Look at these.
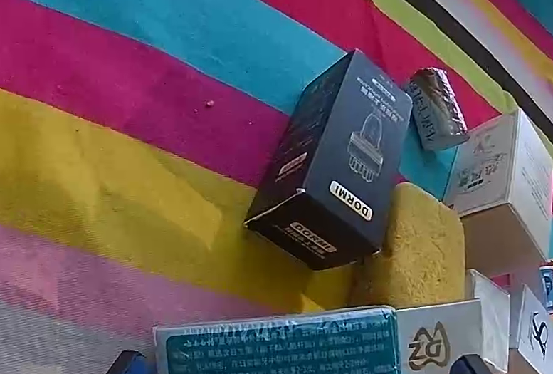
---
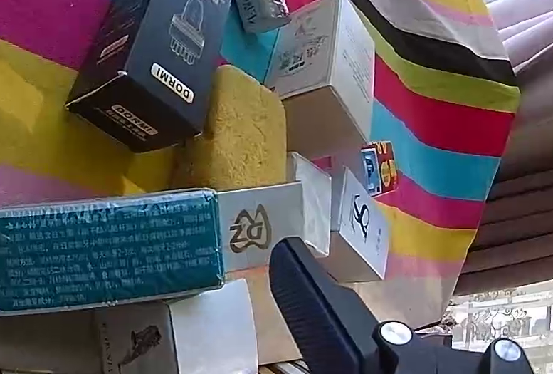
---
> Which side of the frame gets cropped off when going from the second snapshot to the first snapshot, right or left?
Right.
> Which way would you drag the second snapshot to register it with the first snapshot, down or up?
Down.
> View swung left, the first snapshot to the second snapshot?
No.
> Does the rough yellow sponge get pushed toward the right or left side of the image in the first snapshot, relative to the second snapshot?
Right.
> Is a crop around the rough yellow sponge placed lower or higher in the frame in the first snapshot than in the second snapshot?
Lower.
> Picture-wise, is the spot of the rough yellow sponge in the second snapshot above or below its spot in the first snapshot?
Above.
